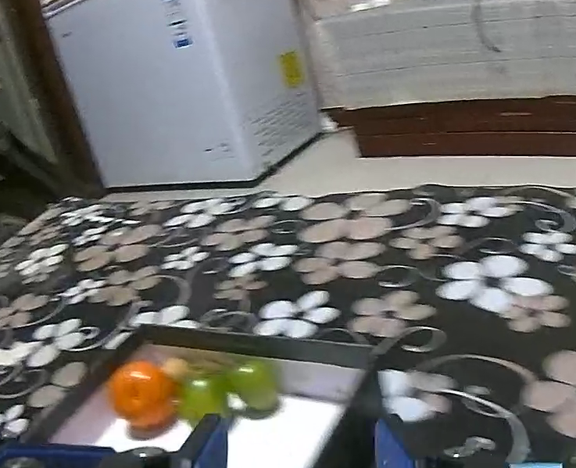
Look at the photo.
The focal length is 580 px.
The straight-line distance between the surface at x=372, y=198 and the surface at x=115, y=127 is 74 in.
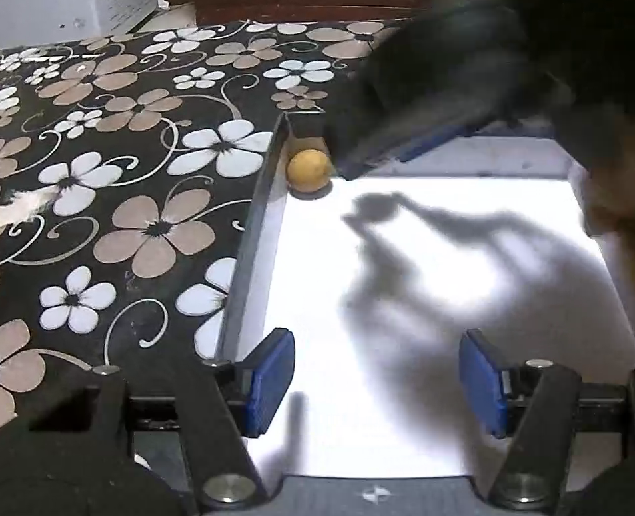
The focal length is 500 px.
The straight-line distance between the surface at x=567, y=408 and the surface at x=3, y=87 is 22 in.
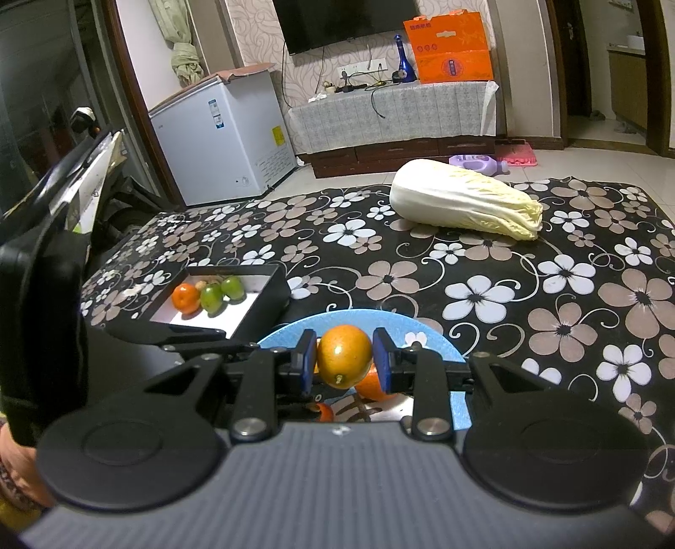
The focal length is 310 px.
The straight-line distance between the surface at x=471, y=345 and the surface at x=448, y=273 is 4 in.
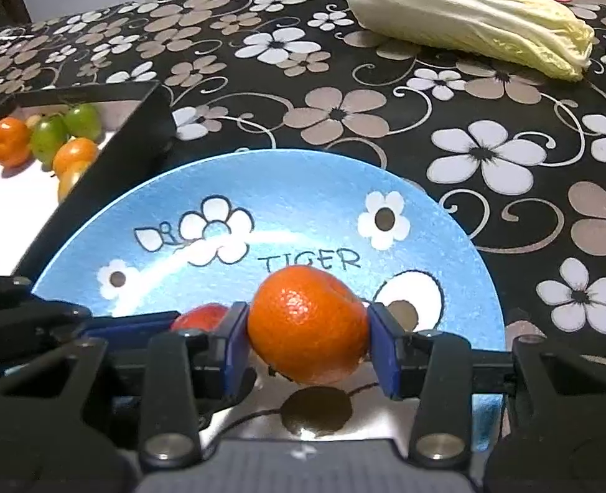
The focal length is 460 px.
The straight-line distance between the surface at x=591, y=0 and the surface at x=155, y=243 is 76 in.
